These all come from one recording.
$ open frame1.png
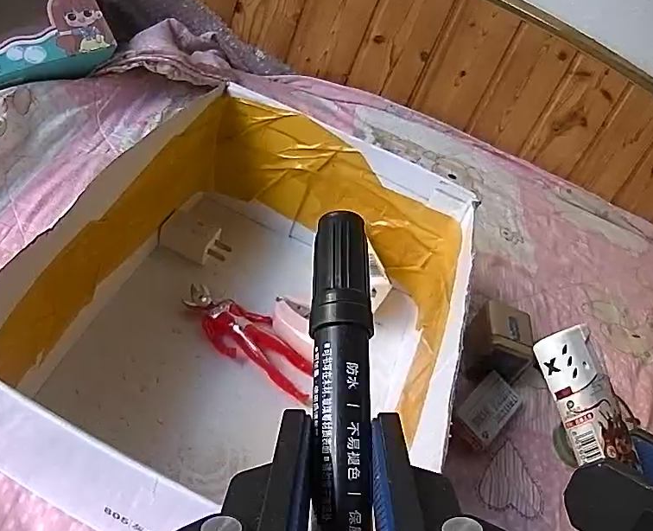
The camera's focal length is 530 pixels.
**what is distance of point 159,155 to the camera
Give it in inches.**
14.1 inches

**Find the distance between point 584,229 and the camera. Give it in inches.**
28.0 inches

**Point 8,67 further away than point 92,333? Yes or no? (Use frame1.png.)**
Yes

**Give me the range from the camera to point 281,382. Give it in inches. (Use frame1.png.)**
14.4 inches

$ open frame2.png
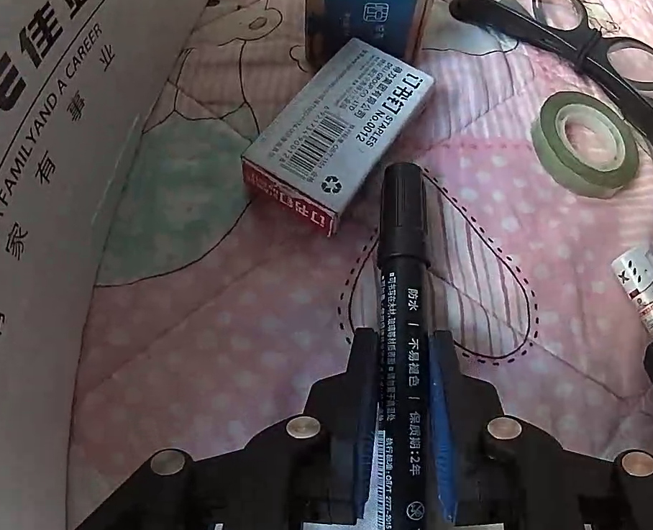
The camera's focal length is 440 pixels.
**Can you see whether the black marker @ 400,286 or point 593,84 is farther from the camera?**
Point 593,84

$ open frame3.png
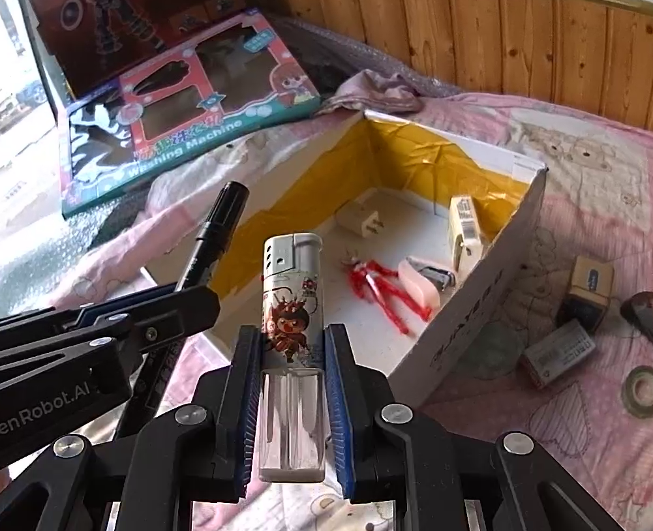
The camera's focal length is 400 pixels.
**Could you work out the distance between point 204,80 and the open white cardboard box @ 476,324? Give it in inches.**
24.4 inches

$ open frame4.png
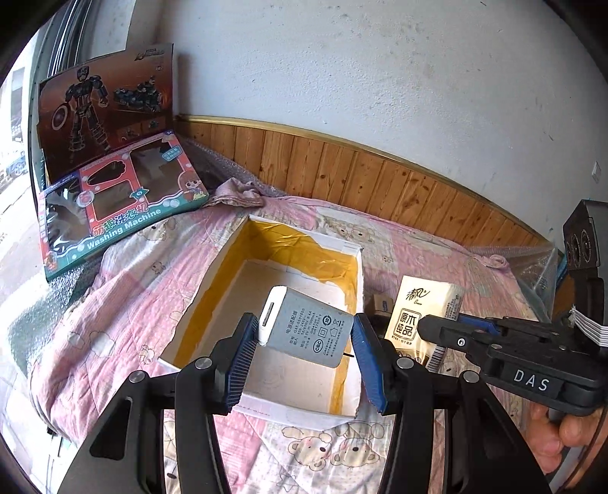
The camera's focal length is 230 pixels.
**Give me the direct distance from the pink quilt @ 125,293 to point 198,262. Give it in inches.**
7.1 inches

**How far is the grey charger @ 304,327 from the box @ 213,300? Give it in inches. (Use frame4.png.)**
11.8 inches

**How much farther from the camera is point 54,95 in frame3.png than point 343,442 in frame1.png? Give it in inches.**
26.5 inches

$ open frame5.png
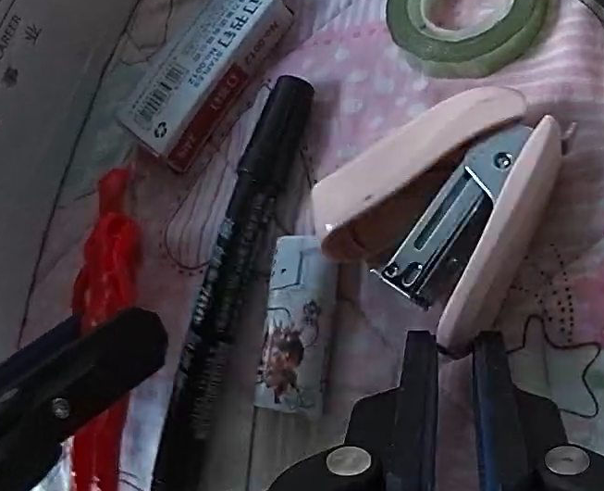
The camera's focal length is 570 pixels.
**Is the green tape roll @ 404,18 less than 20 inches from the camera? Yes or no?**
Yes

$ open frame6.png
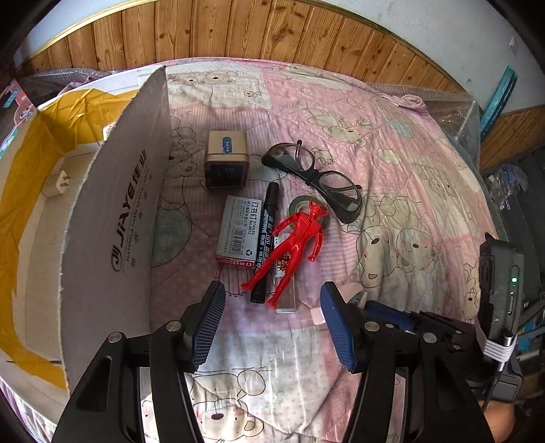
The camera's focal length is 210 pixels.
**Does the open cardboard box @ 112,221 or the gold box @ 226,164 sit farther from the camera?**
The gold box

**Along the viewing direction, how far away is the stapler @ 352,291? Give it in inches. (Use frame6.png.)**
7.6 inches

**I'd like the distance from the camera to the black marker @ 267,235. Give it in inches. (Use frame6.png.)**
8.1 inches

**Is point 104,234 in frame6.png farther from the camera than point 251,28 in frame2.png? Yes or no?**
No

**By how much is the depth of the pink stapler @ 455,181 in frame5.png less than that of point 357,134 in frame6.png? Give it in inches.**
8.5 inches

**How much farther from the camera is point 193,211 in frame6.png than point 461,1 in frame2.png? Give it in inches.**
1.4 inches

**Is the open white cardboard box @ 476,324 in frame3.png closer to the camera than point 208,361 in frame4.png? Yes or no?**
No

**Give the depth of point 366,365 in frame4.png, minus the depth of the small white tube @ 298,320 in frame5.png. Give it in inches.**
-2.5 inches

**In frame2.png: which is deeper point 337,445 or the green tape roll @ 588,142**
The green tape roll @ 588,142

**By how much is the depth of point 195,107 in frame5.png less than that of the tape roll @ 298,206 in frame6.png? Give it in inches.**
1.8 inches

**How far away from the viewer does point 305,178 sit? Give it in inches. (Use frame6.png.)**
9.3 inches

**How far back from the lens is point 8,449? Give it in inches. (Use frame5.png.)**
4.1 inches

